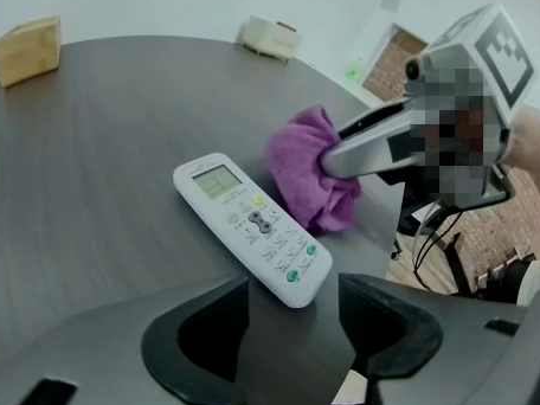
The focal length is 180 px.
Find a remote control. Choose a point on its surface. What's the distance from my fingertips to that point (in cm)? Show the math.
Where the fingertips would meet: pixel (302, 272), depth ≈ 11.0 cm
Remote control: pixel (251, 227), depth ≈ 11.1 cm
Ahead = object depth - fingertip depth = 11.1 - 11.0 = 0.1 cm
Right of the fingertips ≈ -3.3 cm
Down from the fingertips ≈ -2.9 cm
Straight-line distance = sqrt(ahead^2 + right^2 + down^2) = sqrt(0.1^2 + (-3.3)^2 + (-2.9)^2) = 4.4 cm
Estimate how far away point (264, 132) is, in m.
0.229
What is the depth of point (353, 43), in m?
1.182
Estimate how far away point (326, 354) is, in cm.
9.2
